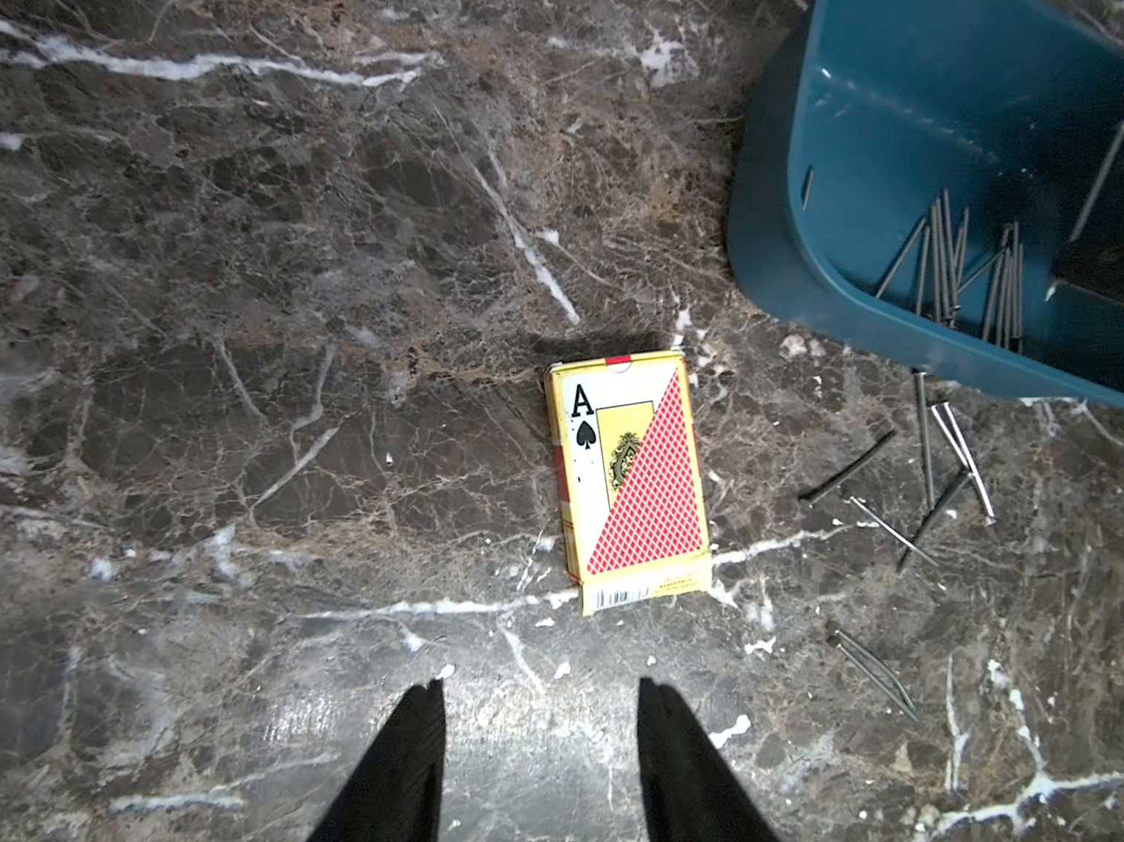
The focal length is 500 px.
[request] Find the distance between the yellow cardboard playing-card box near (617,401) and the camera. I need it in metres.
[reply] Close to 0.226 m.
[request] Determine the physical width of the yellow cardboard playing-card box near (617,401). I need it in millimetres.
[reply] Looks like 68 mm.
